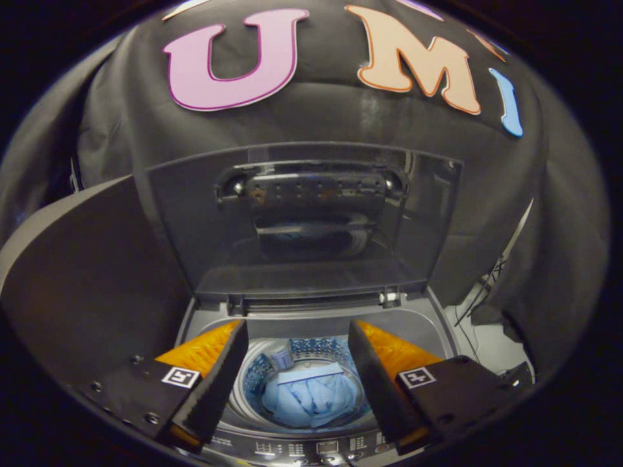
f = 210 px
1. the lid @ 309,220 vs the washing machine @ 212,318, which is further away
washing machine
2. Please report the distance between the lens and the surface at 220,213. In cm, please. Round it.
20
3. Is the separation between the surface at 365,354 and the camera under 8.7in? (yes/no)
yes
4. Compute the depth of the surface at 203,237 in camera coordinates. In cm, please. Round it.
22
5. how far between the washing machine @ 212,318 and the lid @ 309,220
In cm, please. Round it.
20
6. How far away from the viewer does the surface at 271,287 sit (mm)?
269
